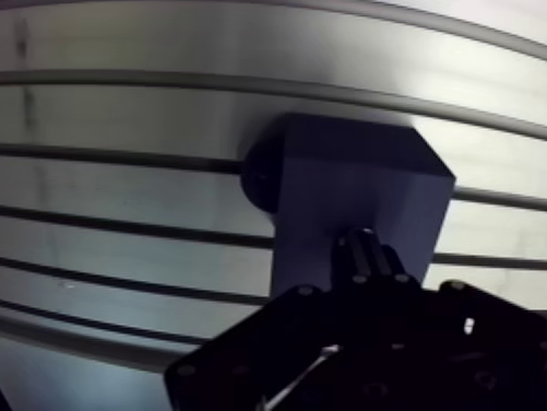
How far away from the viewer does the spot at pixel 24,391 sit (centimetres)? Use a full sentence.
Seen from the camera, the spot at pixel 24,391 lies at a depth of 35.9 cm.
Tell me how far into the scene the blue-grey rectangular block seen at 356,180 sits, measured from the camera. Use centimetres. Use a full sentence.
The blue-grey rectangular block seen at 356,180 appears at a camera distance of 17.1 cm.
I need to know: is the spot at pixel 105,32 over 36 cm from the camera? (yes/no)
No
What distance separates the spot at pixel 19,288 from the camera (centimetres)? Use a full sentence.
The spot at pixel 19,288 is at a depth of 30.4 cm.
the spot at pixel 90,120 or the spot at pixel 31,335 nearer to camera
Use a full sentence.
Between the spot at pixel 90,120 and the spot at pixel 31,335, the one closer to the camera is the spot at pixel 90,120.
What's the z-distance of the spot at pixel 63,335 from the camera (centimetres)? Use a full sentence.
Measured from the camera, the spot at pixel 63,335 is 32.6 cm away.
